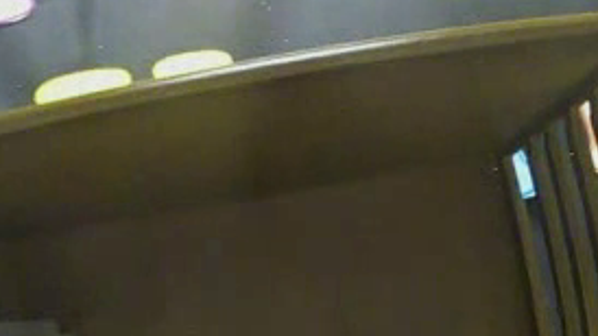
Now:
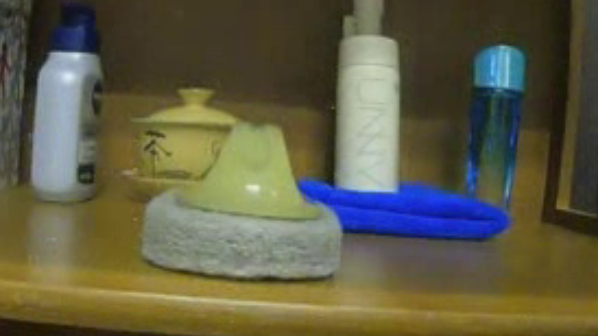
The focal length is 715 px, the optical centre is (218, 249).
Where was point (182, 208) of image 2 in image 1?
out of view
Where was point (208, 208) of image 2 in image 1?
out of view
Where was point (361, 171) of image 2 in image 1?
out of view
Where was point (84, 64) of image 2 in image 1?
out of view
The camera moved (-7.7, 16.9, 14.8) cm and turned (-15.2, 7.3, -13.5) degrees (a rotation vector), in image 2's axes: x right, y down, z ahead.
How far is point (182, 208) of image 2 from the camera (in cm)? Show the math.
In image 1: out of view, so can't triangulate
Depth by eye ~ 25.8 cm
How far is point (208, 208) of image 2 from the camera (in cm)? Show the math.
In image 1: out of view, so can't triangulate
Depth by eye ~ 25.5 cm
